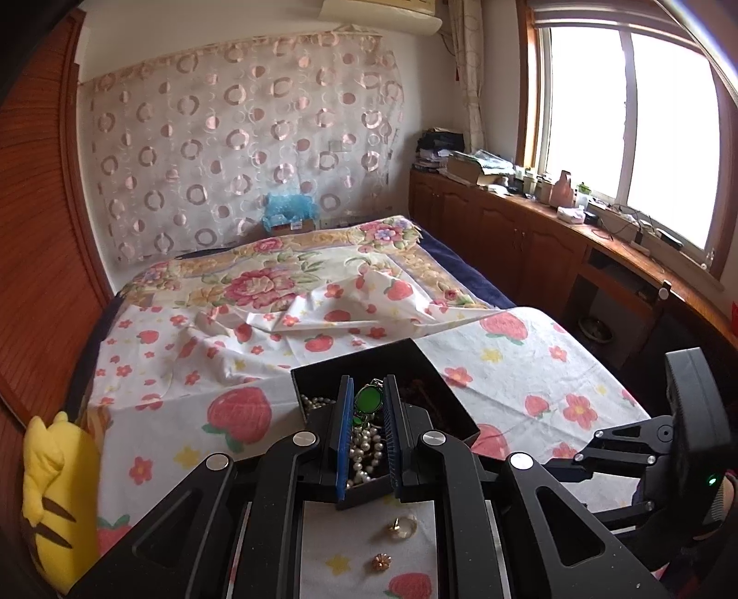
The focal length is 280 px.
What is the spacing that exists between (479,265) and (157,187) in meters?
2.194

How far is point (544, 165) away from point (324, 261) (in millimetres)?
1674

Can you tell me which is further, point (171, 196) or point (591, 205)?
point (171, 196)

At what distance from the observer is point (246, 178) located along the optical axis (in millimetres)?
1637

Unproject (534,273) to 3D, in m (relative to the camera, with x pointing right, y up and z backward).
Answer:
(0.876, 0.210, -1.303)

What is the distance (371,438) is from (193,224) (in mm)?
1986

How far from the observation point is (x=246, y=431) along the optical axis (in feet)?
0.845

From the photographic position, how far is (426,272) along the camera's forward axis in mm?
1097

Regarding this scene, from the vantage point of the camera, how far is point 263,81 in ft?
4.201

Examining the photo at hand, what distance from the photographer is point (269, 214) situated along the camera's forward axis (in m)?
1.826

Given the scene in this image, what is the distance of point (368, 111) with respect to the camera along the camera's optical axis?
5.423ft

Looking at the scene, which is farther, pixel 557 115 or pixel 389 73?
pixel 389 73

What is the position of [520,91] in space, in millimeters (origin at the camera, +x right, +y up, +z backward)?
(1020, 1492, -1254)

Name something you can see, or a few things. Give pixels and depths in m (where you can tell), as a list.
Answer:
- rumpled floral blanket [277, 281]: 1.038 m
- green-stone chain necklace [368, 399]
- wooden cabinet [531, 231]: 1.252 m

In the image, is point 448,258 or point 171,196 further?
point 171,196

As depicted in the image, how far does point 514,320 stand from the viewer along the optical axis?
41.2 centimetres

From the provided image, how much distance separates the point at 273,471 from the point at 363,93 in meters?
2.184

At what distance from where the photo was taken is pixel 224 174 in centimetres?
154.7
